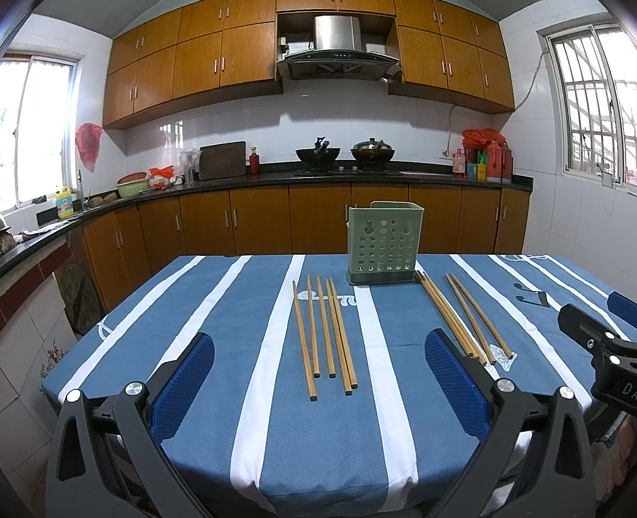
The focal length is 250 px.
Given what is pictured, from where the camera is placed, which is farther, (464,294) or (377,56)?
(377,56)

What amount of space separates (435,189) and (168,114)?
2.307 meters

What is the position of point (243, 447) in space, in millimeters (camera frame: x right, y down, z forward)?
(-66, 166, 172)

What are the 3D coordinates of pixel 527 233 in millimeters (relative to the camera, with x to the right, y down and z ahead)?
(1770, -219, 1606)

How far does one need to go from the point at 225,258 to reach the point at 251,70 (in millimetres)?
1549

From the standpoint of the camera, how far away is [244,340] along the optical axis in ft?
1.045

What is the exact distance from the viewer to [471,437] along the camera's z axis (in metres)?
0.161

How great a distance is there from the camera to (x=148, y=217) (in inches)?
59.86

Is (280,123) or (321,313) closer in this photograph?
(321,313)

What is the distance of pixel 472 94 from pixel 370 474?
7.512ft

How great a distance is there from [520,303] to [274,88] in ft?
6.608

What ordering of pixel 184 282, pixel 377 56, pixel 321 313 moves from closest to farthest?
pixel 321 313
pixel 184 282
pixel 377 56

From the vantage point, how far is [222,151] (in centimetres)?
187.3

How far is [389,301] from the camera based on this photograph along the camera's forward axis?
0.407 metres

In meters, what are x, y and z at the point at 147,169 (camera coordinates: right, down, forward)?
(-1.636, -0.858, 1.916)

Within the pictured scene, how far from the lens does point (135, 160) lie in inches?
73.87

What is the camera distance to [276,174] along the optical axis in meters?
1.742

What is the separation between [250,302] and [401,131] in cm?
204.8

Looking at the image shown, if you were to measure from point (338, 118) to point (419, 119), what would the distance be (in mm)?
715

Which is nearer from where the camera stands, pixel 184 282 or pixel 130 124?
pixel 184 282

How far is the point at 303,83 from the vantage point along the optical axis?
1740 millimetres

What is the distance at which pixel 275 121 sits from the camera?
185.1cm

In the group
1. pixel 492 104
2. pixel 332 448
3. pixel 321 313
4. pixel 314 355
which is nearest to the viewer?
pixel 332 448
